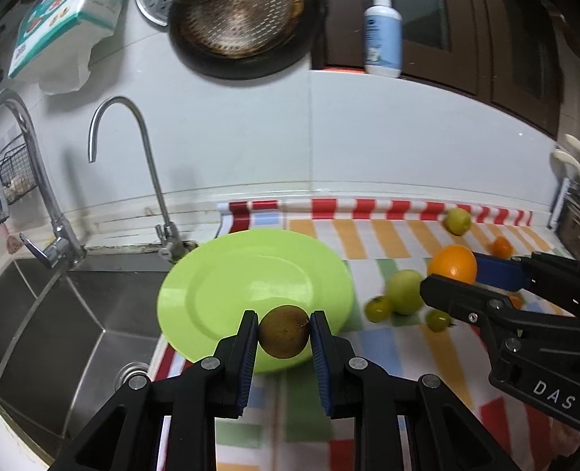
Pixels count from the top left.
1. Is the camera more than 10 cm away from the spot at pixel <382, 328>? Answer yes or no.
yes
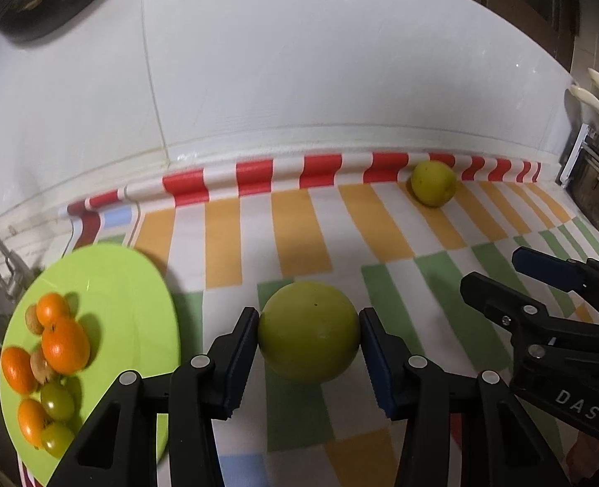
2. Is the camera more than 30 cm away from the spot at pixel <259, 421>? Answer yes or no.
no
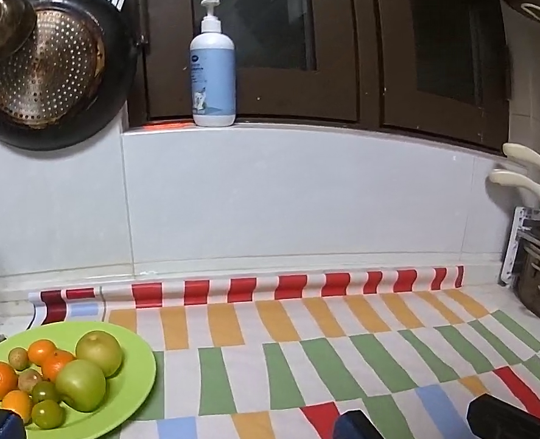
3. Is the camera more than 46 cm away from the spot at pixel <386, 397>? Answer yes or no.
no
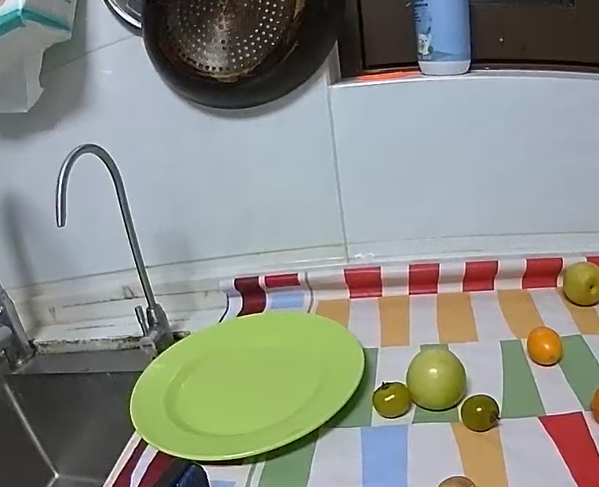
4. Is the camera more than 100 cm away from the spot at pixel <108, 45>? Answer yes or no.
no
